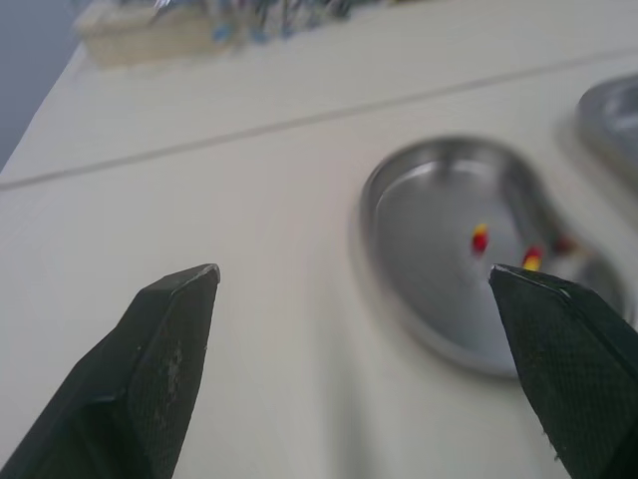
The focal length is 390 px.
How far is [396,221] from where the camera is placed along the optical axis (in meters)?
0.254

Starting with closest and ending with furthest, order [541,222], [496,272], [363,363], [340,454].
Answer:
1. [496,272]
2. [340,454]
3. [363,363]
4. [541,222]

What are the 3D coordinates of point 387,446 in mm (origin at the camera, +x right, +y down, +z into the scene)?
(29, 94, 176)

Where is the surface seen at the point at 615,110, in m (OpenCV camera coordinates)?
(0.222, -0.096, 0.296)

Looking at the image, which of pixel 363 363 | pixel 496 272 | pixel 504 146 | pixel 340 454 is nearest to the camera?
pixel 496 272

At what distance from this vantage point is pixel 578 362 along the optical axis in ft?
0.220

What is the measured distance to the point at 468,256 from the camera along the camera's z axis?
0.231 metres

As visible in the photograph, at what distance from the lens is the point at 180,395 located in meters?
0.073

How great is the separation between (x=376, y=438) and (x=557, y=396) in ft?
0.409

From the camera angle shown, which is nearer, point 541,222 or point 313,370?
point 313,370

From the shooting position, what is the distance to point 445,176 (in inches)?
10.81

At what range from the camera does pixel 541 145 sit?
29.8 cm

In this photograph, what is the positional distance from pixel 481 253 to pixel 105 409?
217mm

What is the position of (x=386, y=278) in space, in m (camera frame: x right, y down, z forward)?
(0.036, 0.023, 0.218)

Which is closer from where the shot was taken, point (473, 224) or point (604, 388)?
point (604, 388)

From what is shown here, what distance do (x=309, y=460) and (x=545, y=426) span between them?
0.423ft

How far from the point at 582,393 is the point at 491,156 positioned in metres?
0.234

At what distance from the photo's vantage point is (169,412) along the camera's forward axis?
0.222 ft

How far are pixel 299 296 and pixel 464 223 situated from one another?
0.113 meters

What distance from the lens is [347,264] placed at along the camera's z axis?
0.796ft

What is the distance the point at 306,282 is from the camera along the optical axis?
23.7cm

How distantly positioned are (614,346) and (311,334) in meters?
0.167

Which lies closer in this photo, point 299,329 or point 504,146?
point 299,329
